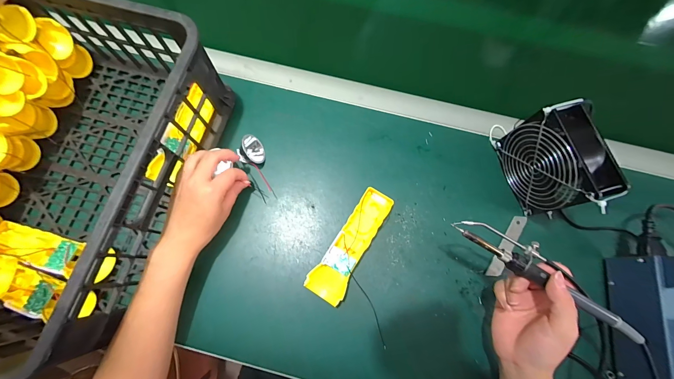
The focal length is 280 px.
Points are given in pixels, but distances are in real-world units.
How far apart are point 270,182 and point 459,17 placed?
1.098 m

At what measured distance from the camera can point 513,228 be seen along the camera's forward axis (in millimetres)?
411

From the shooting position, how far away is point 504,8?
0.981 meters

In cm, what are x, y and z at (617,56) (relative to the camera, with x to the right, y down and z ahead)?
(82.9, -39.3, 83.8)

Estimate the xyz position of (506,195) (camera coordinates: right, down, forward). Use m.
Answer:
(0.254, 0.009, 0.424)

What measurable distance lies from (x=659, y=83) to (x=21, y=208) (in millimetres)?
1255

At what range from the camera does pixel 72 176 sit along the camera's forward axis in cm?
41.9

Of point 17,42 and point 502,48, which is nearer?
point 17,42

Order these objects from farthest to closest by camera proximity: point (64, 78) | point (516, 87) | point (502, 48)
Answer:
point (516, 87)
point (502, 48)
point (64, 78)

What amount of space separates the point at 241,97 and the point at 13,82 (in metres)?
0.275

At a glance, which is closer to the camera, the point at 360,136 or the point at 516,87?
the point at 360,136

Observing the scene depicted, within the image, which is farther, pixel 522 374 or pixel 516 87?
pixel 516 87

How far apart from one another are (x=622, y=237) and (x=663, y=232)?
2.14 inches

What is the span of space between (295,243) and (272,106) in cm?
22.6

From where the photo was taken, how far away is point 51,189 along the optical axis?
41.1cm

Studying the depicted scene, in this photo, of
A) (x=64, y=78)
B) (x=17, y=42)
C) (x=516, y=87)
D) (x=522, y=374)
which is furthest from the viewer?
(x=516, y=87)

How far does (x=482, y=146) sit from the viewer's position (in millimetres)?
445

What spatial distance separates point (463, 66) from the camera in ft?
4.197

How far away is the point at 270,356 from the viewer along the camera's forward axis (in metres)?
0.371

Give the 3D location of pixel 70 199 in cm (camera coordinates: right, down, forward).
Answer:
(-38.5, 1.5, 41.0)

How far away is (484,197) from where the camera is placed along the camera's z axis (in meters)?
0.426

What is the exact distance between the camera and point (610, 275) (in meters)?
0.379

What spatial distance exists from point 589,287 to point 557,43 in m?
1.061
